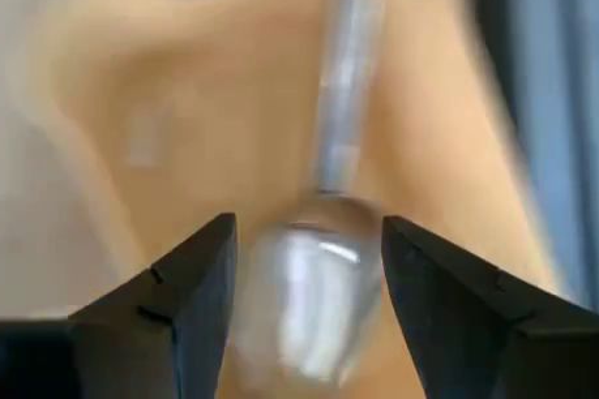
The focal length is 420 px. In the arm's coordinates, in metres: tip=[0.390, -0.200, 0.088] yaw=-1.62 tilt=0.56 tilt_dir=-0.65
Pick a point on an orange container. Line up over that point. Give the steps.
Orange container: at (161, 101)
Where the gripper would land: (227, 221)
Error right in the image ≈ -0.032 m
Error up in the image ≈ 0.056 m
Image right, in the arm's axes = (cos(yaw), sin(yaw)) = (cos(-1.62), sin(-1.62)) = (-0.049, -0.999)
Image up, in the arm's axes = (-sin(yaw), cos(yaw)) = (0.999, -0.049)
Move = error right · image right + error up · image up = -0.032 · (-0.049, -0.999) + 0.056 · (0.999, -0.049) = (0.058, 0.029) m
Target = tip + move = (0.390, -0.200) + (0.058, 0.029) = (0.448, -0.171) m
Distance to move = √(0.058² + 0.029²) = 0.065 m
Lined up before moving (within 0.02 m)? 0.065 ≥ 0.02, so no
